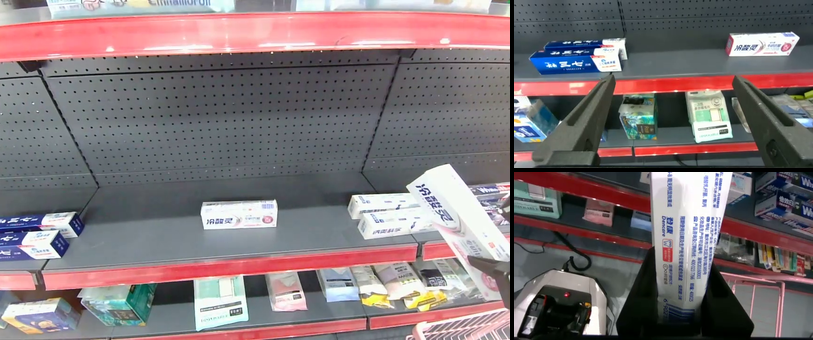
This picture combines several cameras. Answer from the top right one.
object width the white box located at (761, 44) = 6.4 centimetres.
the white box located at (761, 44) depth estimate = 43.3 centimetres.
